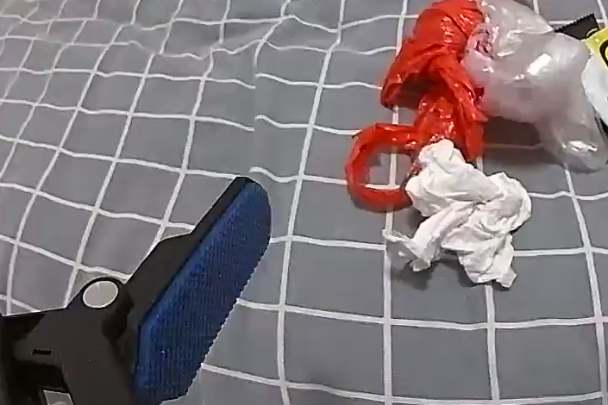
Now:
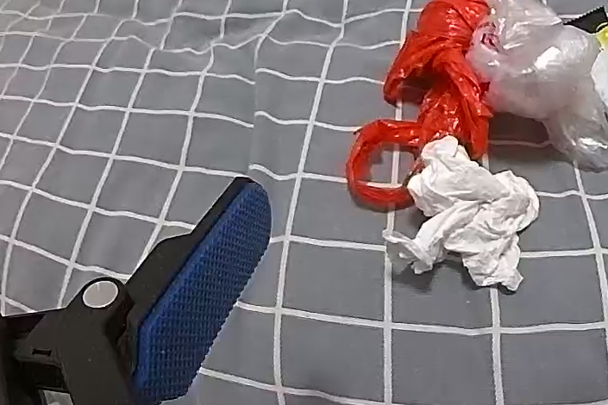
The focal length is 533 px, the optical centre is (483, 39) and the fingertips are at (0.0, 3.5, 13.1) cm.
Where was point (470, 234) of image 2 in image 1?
[465, 233]
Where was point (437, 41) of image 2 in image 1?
[433, 48]
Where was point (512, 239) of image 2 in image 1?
[506, 238]
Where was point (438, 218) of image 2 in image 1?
[435, 218]
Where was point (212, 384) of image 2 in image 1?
[216, 380]
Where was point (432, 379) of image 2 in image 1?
[430, 373]
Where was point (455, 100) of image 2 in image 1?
[451, 105]
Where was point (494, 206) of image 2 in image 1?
[488, 207]
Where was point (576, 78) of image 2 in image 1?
[567, 84]
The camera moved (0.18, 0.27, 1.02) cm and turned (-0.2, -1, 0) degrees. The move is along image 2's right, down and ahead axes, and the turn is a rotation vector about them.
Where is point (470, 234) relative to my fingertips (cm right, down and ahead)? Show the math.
In image 1: (465, 233)
Lens distortion: small
With the camera's turn undone = (465, 233) rotated by (0.2, 1, 0) degrees = (474, 231)
Parallax in x = 474 - 470 = 4 px, too small to triangulate
Depth by eye: about 22.1 cm
Right of the camera: about -0.6 cm
Down from the camera: about 8.5 cm
Offset = (right, down, depth) - fingertips = (-0.6, 8.5, 22.1) - (0.0, 3.5, 13.1) = (-0.6, 5.0, 9.0) cm
Would the fingertips close on that exact spot? no
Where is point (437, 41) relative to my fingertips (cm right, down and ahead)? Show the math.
In image 1: (433, 48)
Lens distortion: small
With the camera's turn undone = (433, 48) rotated by (0.2, 1, 0) degrees = (442, 46)
Parallax in x = 442 - 437 = 5 px, too small to triangulate
Depth by eye: about 28.6 cm
Right of the camera = (x - centre x) * depth / focal length = (437 - 483) * 28.6 / 533 = -2.5 cm
Down from the camera = (y - centre y) * depth / focal length = (41 - 39) * 28.6 / 533 = 0.1 cm
Offset = (right, down, depth) - fingertips = (-2.5, 0.1, 28.6) - (0.0, 3.5, 13.1) = (-2.5, -3.4, 15.5) cm
Would the fingertips close on that exact spot? no
